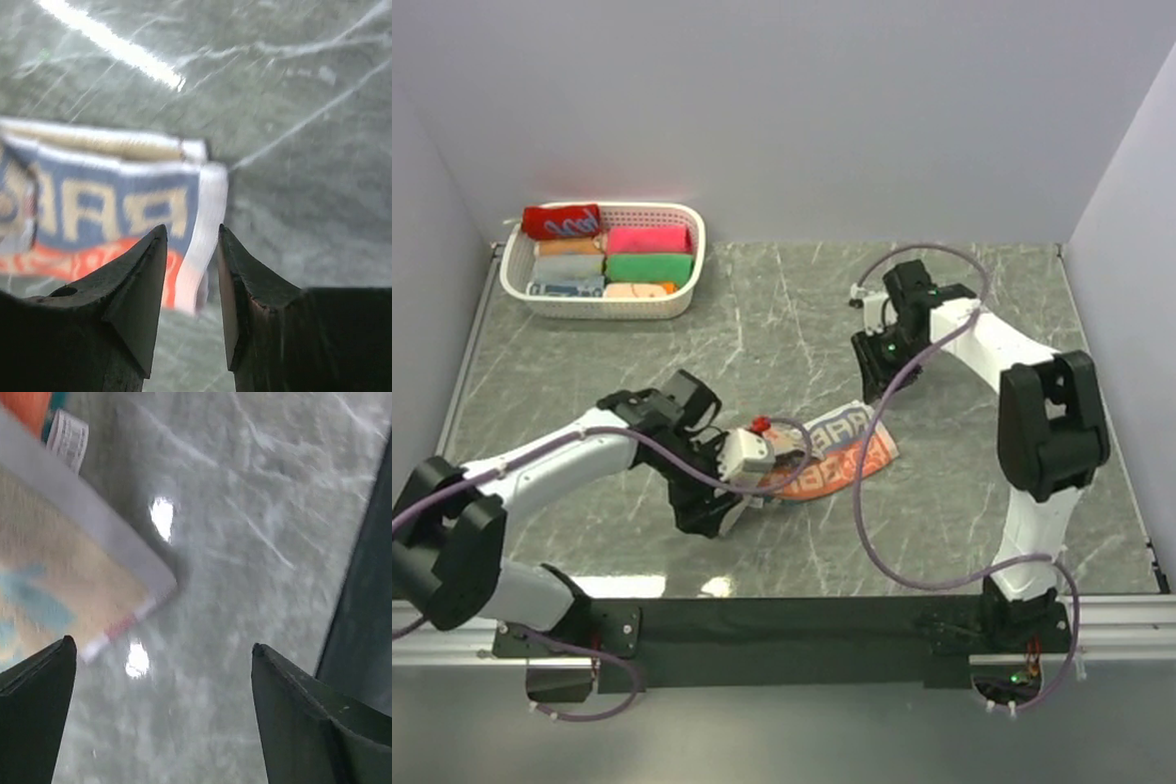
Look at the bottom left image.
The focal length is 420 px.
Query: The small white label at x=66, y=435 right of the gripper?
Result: no
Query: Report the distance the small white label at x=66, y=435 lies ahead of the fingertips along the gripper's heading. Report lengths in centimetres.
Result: 7.1 cm
